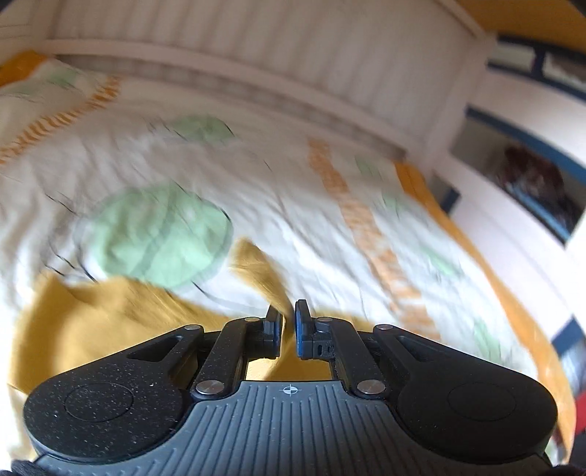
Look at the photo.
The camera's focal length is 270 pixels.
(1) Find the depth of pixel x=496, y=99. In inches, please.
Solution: roughly 30.2 inches
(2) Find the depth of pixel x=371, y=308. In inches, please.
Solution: roughly 15.3 inches
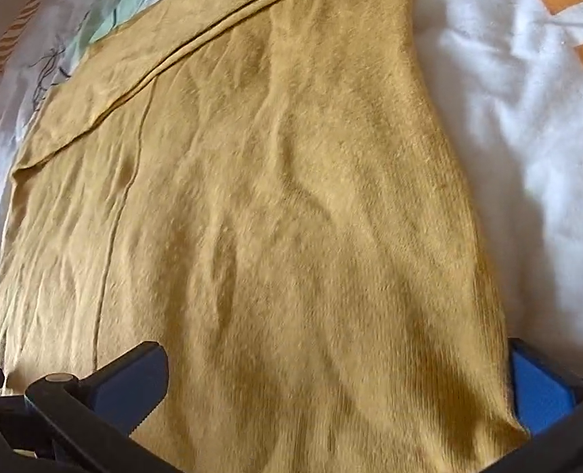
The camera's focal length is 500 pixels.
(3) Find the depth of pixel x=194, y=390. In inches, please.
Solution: roughly 7.1 inches
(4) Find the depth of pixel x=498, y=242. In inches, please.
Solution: roughly 5.6 inches
